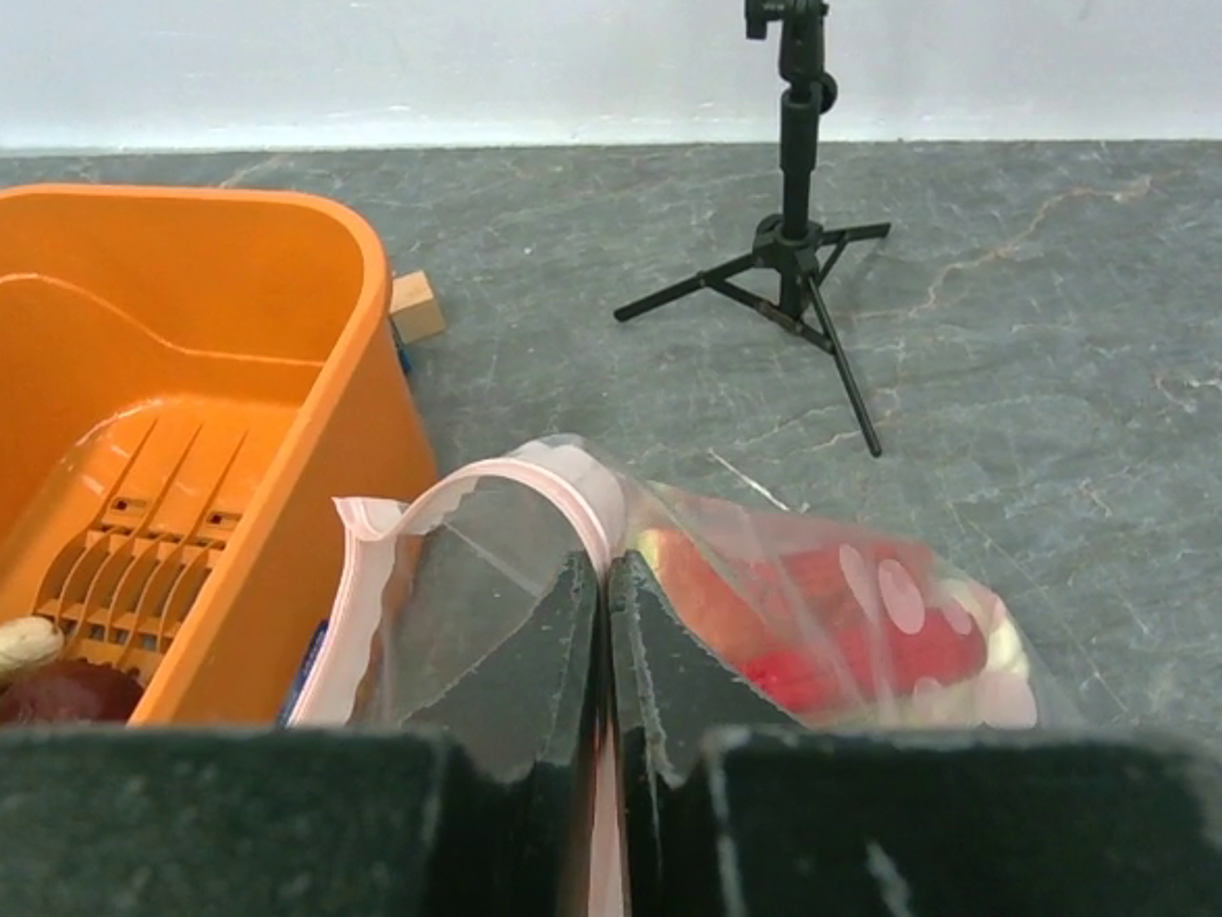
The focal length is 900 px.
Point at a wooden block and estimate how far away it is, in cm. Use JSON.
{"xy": [418, 319], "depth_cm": 57.1}
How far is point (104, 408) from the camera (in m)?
0.533
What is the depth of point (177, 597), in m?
0.459
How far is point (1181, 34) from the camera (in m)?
0.582
